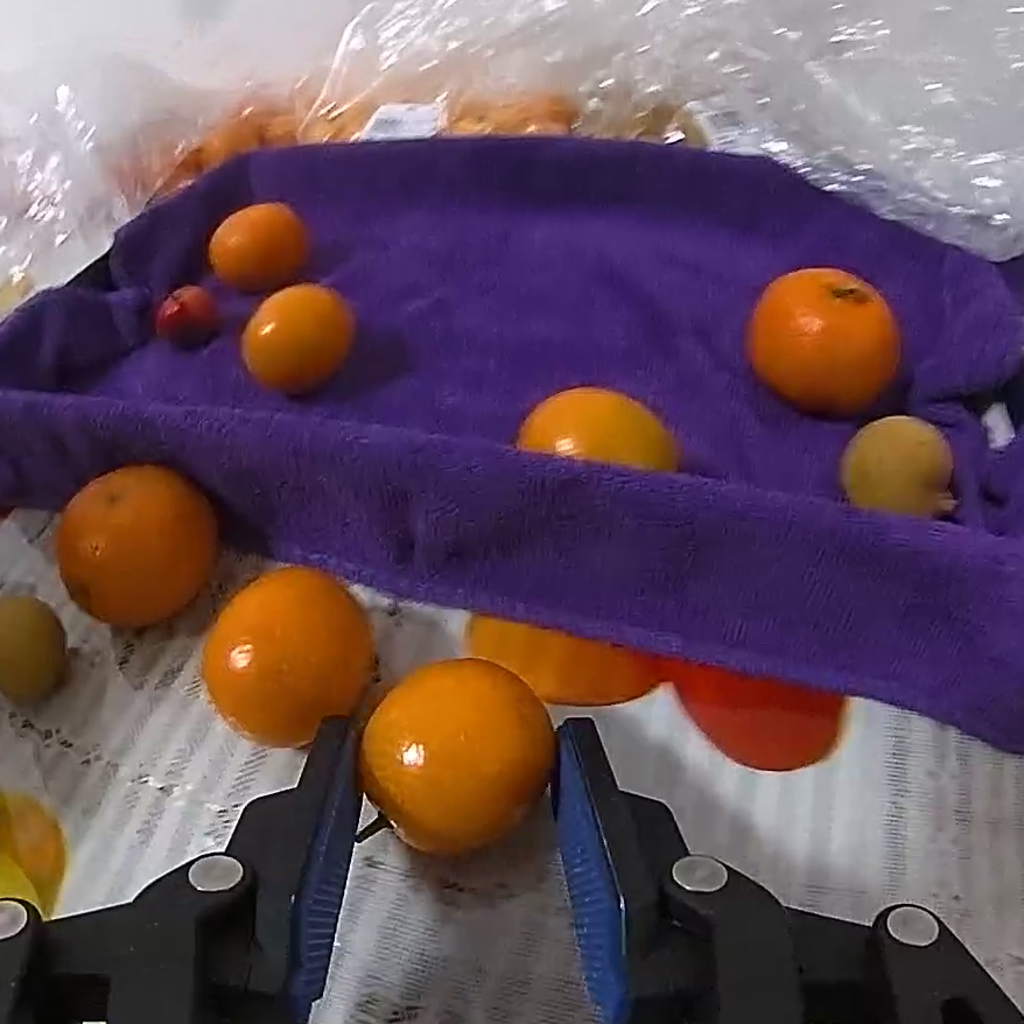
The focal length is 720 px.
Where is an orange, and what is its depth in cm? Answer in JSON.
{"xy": [290, 647], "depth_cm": 12.6}
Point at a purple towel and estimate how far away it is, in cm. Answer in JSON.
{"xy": [504, 274], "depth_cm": 25.0}
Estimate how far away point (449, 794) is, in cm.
10.2
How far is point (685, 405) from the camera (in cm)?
18.6
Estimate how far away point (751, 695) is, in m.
0.135
